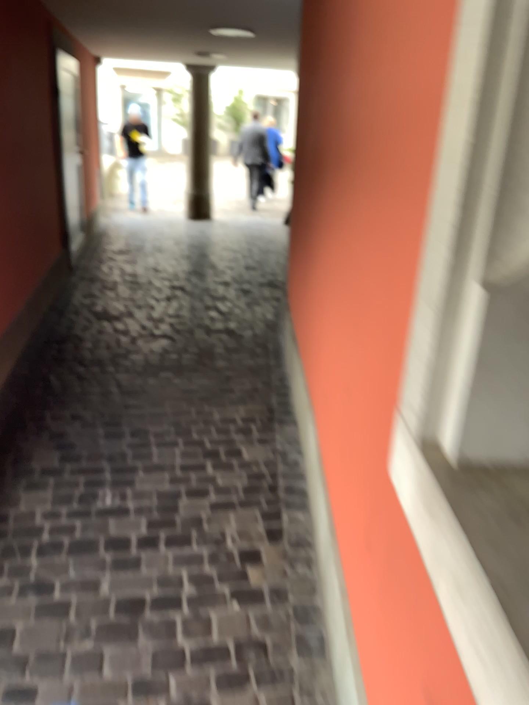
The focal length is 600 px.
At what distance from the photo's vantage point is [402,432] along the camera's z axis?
3.17 ft

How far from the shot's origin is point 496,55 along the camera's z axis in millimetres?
746

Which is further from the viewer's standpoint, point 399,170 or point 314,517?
point 314,517

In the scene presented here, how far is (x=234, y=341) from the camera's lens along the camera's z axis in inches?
152

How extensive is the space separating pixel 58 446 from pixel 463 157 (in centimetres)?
219

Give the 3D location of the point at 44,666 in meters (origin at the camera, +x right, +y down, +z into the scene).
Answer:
(-0.56, 0.82, 1.52)

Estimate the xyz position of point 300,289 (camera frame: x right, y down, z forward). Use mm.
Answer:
(176, -266, 2850)

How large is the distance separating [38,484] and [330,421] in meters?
1.17

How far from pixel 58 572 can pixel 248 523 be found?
65 cm

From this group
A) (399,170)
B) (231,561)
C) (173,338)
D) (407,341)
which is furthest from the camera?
(173,338)

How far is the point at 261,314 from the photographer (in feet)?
14.8

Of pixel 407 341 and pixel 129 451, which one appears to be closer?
pixel 407 341

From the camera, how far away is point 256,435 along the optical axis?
108 inches

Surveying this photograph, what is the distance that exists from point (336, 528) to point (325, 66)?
1.91m

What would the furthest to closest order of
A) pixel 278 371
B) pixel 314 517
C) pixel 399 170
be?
pixel 278 371 → pixel 314 517 → pixel 399 170

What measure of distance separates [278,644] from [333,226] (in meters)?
1.47

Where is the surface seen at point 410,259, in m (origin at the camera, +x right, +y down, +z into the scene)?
(0.24, -0.14, 0.97)

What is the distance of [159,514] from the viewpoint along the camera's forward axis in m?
2.13

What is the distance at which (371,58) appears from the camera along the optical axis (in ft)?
4.99

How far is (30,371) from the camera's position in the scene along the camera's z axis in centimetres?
325

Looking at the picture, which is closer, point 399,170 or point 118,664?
point 399,170

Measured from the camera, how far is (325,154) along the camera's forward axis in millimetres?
2512

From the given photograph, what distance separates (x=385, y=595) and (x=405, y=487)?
25 centimetres
